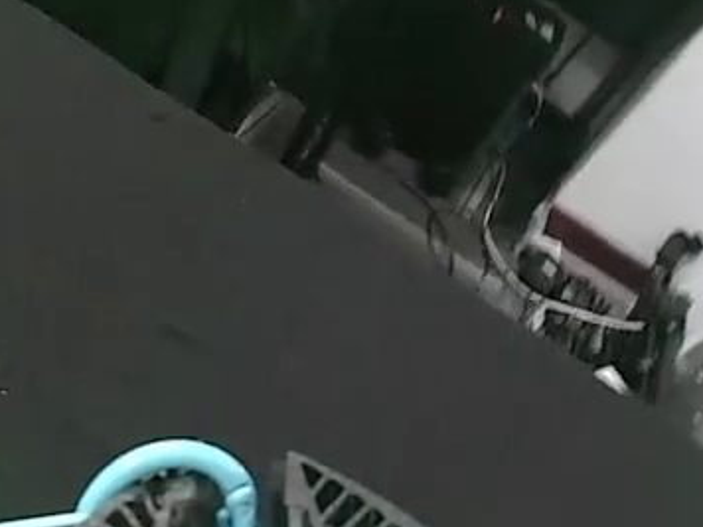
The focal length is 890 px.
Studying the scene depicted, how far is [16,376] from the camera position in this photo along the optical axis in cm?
30.5

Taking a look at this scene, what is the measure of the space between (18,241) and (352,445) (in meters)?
0.15

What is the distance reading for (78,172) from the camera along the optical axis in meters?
0.37

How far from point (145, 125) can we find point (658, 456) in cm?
27.3

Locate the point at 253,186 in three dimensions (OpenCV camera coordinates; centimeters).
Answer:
(-4.4, -3.5, 40.9)

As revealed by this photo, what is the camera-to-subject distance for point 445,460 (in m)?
0.35

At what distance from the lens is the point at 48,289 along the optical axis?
0.33 meters

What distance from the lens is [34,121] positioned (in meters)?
0.38

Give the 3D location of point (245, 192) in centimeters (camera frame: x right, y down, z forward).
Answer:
(-4.7, -3.2, 40.3)

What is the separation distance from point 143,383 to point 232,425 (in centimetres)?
3.6

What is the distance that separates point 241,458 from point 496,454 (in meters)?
0.11

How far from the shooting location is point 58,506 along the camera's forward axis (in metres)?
0.28

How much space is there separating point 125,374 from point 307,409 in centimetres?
7.0

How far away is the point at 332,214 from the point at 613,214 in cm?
127.4

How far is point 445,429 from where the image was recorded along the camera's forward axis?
0.36m

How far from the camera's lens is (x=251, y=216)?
1.300 ft

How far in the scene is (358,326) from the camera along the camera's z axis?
1.243 feet

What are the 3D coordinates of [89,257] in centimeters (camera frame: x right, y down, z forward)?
(-10.2, -0.2, 34.8)
